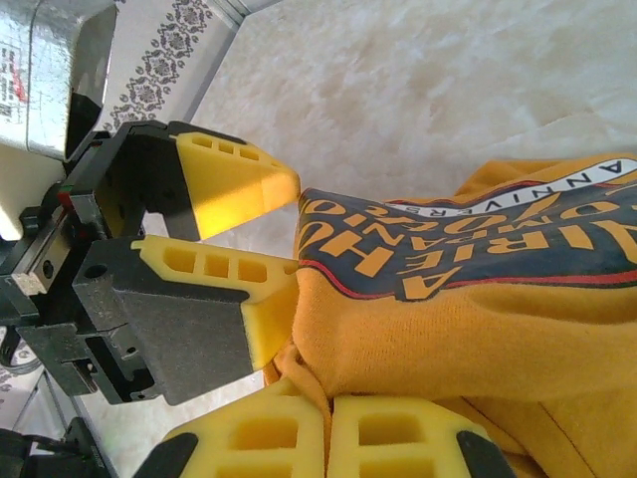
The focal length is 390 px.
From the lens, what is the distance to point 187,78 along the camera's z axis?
0.765 metres

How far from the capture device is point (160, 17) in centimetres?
71.2

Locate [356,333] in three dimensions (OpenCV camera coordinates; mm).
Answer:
(8, 19, 85)

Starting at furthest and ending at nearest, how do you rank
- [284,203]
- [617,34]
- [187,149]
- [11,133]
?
1. [617,34]
2. [284,203]
3. [187,149]
4. [11,133]

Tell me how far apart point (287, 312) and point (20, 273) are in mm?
79

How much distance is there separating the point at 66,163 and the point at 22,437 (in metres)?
0.418

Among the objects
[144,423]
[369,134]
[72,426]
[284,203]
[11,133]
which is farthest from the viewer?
[72,426]

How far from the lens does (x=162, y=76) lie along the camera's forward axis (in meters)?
0.734

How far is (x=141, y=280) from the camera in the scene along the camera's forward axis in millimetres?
109

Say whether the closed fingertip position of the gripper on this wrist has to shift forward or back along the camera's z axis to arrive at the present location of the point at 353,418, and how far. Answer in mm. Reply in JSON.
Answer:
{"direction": "back", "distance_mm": 24}

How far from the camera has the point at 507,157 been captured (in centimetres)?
28.2

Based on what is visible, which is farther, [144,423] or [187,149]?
[144,423]

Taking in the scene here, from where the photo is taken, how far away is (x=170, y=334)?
11.6cm

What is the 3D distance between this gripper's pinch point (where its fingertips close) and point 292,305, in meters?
0.041

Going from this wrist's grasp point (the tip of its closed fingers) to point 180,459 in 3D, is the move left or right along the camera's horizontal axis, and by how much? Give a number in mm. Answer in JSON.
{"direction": "left", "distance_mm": 21}

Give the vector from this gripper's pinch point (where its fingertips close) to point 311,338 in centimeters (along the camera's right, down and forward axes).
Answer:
(-0.2, -1.5, -0.7)

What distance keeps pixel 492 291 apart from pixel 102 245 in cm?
11.2

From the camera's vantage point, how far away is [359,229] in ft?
0.523

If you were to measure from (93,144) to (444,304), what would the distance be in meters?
0.162

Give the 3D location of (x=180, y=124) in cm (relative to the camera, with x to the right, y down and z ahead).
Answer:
(-6.9, -5.9, 19.4)

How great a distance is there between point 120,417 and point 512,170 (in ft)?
1.622

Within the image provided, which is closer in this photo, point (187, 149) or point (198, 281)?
point (198, 281)

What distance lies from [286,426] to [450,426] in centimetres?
2.9

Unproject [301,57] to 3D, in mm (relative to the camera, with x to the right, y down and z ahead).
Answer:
(-24, -256, 538)

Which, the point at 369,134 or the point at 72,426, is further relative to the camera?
the point at 72,426

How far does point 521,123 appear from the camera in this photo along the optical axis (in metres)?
0.285

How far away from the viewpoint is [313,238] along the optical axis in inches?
5.58
